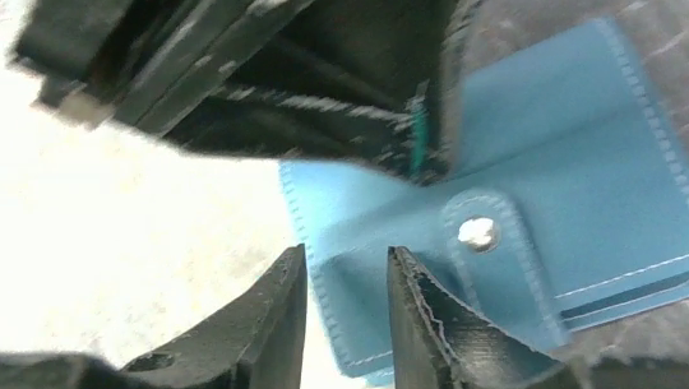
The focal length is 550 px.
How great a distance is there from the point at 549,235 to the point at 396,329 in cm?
5.1

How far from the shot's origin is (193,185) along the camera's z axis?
0.202 metres

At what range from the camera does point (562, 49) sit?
14.7 centimetres

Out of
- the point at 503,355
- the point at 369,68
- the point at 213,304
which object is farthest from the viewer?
the point at 213,304

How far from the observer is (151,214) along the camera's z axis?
207mm

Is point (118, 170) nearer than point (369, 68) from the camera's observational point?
No

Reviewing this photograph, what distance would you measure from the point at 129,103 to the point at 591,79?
0.113 m

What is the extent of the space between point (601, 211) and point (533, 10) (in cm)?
6.7

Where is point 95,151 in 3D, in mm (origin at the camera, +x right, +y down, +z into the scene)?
(-98, -17, 217)

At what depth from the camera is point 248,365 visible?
7.1cm

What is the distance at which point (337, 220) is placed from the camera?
0.526 ft

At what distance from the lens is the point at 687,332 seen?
15.1cm

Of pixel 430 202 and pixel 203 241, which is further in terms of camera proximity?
pixel 203 241

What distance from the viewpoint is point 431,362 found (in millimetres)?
73

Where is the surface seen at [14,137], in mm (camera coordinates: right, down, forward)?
(-137, -24, 230)

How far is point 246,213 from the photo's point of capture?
0.195 meters

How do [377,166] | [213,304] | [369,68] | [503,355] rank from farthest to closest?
[213,304]
[377,166]
[369,68]
[503,355]

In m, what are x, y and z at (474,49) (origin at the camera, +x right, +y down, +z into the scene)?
(0.041, -0.046, 0.173)

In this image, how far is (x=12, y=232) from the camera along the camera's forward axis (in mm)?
228

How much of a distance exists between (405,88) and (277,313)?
5.0cm

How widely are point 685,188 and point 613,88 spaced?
0.030 meters

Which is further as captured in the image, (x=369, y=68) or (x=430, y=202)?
(x=430, y=202)

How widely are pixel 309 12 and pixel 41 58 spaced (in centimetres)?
4.1
